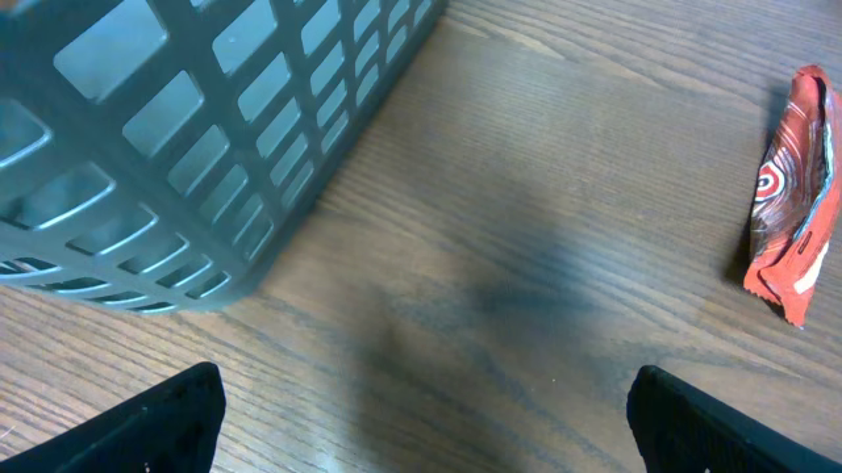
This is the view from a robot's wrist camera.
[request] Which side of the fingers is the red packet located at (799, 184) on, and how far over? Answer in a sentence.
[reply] In the left-right direction, the red packet located at (799, 184) is displaced from the claw by 21.4 cm to the right.
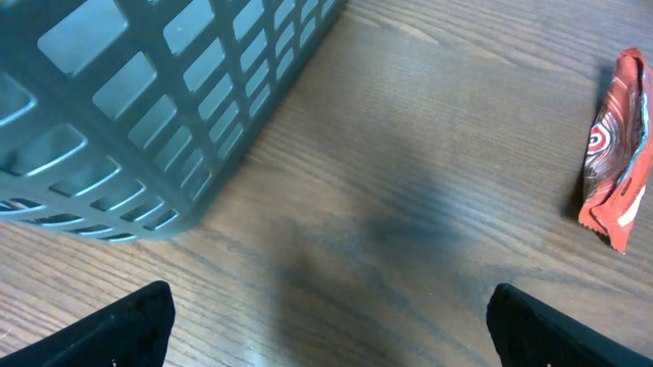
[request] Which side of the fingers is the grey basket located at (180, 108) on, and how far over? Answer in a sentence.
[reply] In the left-right direction, the grey basket located at (180, 108) is displaced from the claw by 6.3 cm to the left.
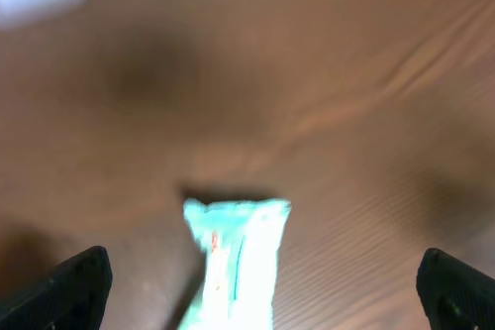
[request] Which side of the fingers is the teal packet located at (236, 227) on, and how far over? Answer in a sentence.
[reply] In the left-right direction, the teal packet located at (236, 227) is displaced from the claw by 1.8 cm to the left.
